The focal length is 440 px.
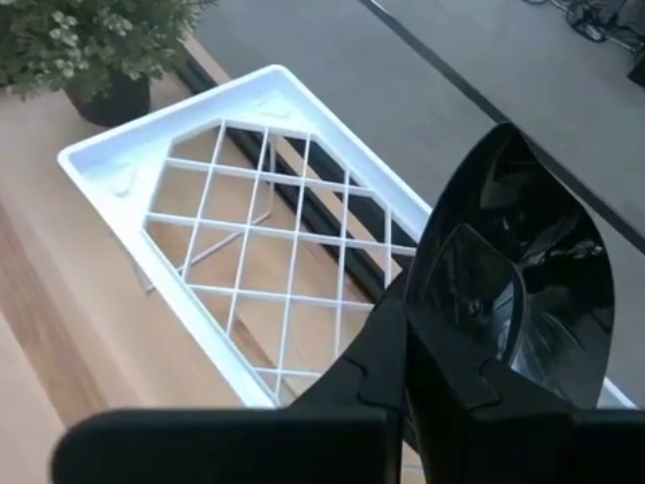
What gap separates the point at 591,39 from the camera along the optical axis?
2.279 meters

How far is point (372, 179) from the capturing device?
0.254 m

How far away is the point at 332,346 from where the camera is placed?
0.351 m

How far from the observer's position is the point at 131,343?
335 millimetres

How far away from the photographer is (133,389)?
31.9 centimetres

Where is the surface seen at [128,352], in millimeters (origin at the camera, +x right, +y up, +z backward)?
(-140, -81, -331)

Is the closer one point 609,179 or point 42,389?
point 42,389

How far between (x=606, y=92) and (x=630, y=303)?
3.888 ft

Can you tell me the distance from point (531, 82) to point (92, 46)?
2160mm

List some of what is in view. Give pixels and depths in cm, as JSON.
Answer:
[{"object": "glossy black mini plate", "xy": [522, 291], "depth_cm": 13.7}]

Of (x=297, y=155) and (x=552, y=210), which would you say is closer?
(x=552, y=210)

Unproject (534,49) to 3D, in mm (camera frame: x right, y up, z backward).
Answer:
(1085, 989, -2143)

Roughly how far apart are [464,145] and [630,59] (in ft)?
4.460

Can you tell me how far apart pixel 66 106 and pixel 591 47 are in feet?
8.621

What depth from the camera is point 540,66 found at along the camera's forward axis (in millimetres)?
2083

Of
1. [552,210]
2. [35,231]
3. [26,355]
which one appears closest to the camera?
[552,210]

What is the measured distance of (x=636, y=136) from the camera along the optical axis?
1.932 m

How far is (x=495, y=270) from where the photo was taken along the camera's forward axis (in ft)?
0.438
